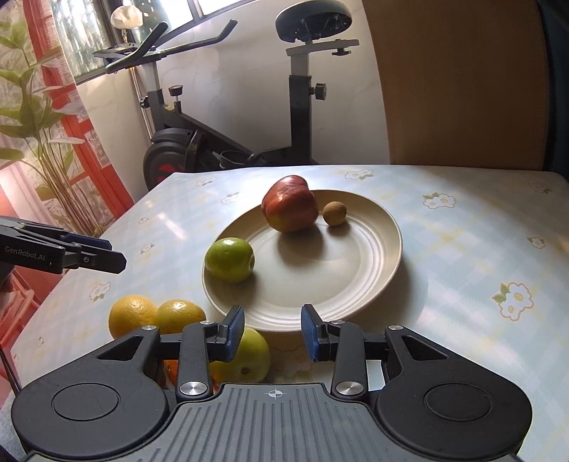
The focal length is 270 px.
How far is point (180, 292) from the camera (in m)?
0.290
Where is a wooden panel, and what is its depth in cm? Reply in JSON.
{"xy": [462, 81], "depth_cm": 26.4}
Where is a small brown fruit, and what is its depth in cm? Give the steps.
Position in the image: (334, 213)
Opposite edges: (334, 201), (334, 226)
Span in pixels = 226 - 201 = 25 px
Actual span ≈ 2.8 cm
Depth = focal length · actual span / span in pixels = 270 · 2.8 / 25 = 30.2 cm
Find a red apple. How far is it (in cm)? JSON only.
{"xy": [290, 202], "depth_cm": 26.7}
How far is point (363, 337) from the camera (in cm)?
8.7
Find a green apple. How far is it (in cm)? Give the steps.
Position in the image: (229, 259)
Opposite edges: (204, 260), (254, 260)
Span in pixels = 254 - 204 = 50 px
Actual span ≈ 4.9 cm
Depth = focal length · actual span / span in pixels = 270 · 4.9 / 50 = 26.5 cm
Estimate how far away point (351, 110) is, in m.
0.900
